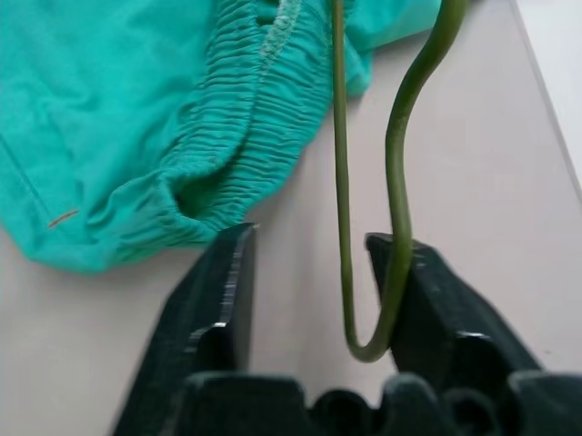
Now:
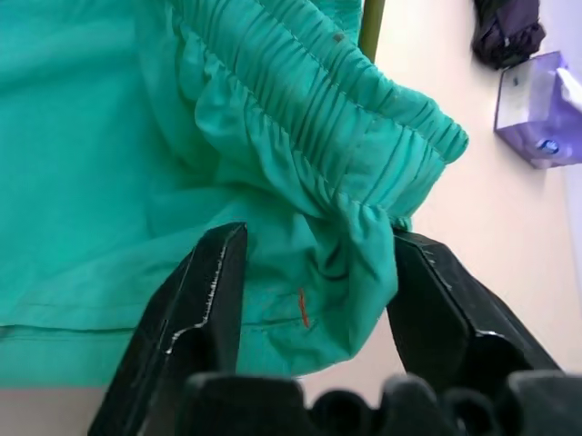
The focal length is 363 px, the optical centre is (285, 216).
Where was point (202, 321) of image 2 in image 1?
on the gripper
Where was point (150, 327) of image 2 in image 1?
on the gripper
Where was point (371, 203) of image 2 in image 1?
out of view
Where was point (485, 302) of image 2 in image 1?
on the gripper
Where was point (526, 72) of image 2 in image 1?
out of view
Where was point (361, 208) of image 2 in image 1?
out of view
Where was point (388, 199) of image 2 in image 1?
out of view
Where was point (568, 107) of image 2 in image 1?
out of view
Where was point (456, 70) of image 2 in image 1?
out of view
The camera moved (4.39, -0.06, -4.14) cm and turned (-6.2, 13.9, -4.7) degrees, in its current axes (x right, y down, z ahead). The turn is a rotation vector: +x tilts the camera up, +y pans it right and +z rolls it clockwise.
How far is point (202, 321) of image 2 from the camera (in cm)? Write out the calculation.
Same point in image 1: it moves with the camera, so can't triangulate
Depth by eye ≈ 6.1 cm
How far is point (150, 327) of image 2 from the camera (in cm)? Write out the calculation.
Same point in image 1: it moves with the camera, so can't triangulate
Depth by eye ≈ 6.3 cm
